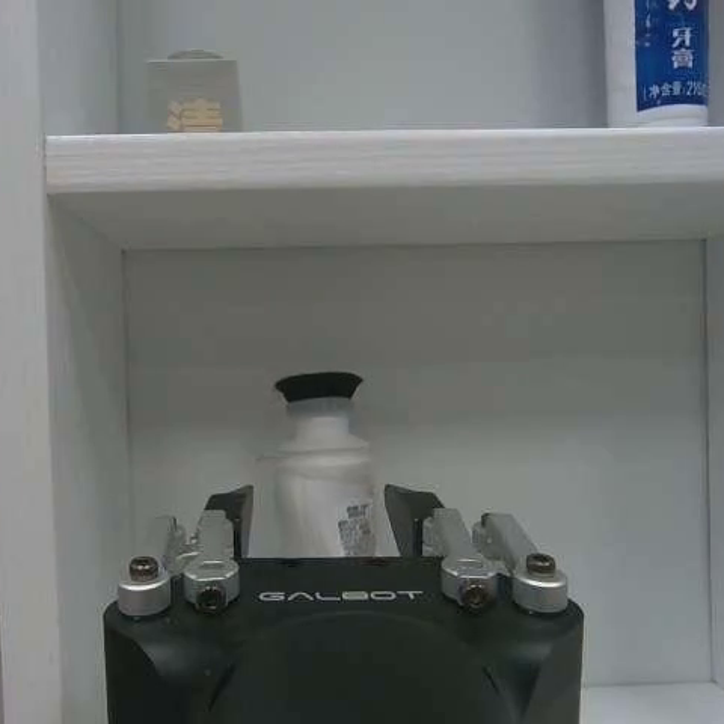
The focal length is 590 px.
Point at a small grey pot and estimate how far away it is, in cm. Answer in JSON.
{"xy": [195, 92], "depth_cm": 20.8}
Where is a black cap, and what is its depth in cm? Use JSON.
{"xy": [319, 386], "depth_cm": 21.7}
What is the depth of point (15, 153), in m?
0.166
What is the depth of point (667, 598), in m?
0.263
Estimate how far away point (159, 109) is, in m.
0.207
